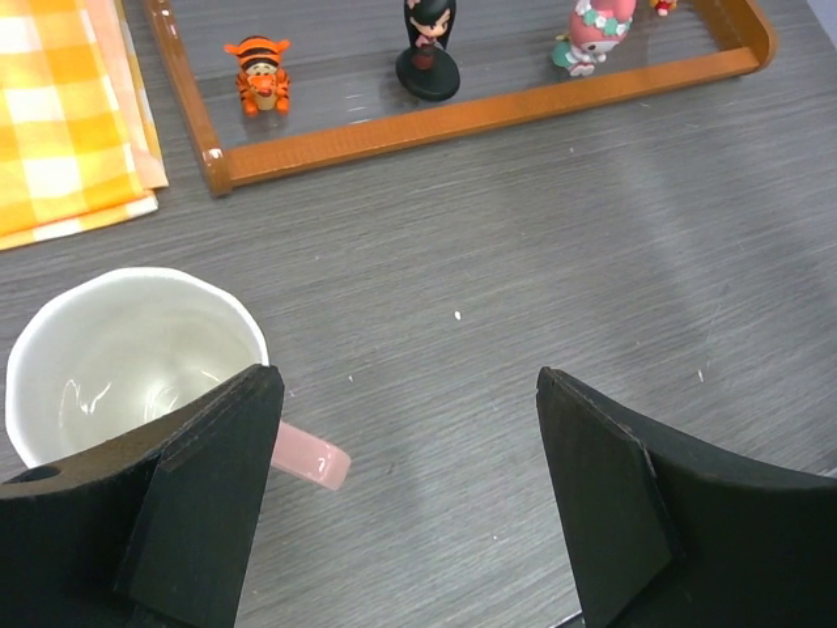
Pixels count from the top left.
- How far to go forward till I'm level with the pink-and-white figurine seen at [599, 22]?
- 29.2cm.
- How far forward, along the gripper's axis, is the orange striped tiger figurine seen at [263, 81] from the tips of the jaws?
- 19.8cm.
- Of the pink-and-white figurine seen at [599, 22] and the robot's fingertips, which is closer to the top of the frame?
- The pink-and-white figurine seen at [599, 22].
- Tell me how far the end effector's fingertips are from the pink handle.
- 6.4cm.
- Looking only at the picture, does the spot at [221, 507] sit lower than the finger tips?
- Yes.
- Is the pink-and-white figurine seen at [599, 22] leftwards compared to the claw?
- No.
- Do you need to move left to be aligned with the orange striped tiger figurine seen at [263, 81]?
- Yes.
